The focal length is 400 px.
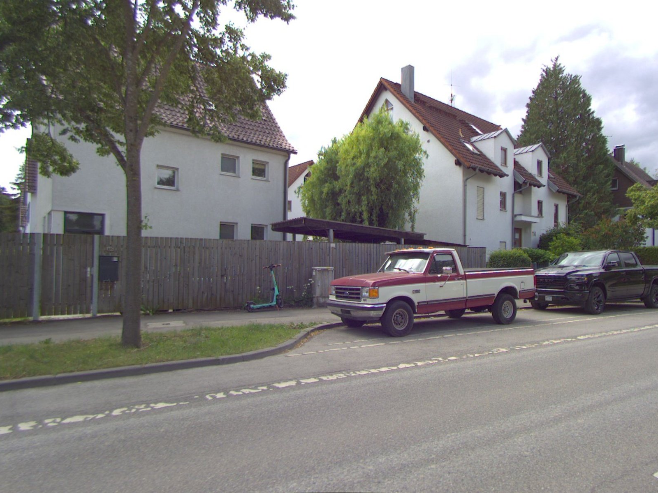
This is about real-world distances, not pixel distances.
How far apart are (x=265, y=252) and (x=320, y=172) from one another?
7585mm

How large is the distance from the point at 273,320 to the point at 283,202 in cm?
985

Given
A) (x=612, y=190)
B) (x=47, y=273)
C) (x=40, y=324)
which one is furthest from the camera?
(x=612, y=190)

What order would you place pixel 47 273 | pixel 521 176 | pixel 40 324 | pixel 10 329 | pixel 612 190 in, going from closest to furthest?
pixel 10 329 < pixel 40 324 < pixel 47 273 < pixel 521 176 < pixel 612 190

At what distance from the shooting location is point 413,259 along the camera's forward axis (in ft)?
35.0

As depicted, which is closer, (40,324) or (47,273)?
(40,324)

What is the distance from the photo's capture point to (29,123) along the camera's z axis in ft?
27.8

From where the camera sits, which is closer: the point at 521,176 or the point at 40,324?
the point at 40,324

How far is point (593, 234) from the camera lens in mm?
21148

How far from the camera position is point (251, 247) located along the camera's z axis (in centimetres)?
1164

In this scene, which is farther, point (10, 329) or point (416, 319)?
point (416, 319)

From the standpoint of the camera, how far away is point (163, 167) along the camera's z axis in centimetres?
1556

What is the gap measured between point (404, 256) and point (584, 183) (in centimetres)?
2921

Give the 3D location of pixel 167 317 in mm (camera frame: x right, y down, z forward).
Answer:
(-3815, 1622, 9748)

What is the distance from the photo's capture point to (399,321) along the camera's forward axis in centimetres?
834

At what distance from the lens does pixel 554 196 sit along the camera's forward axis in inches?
1045

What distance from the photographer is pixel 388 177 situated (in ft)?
56.0

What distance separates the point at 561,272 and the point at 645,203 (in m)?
8.84

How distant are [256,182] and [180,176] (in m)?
3.21

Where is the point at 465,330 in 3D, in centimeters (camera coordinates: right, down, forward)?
(294, 172, 858)

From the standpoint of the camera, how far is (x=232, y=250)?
37.3 ft

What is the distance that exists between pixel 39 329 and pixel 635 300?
18685 millimetres

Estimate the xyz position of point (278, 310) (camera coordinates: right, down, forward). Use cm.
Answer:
(-133, 163, 1079)
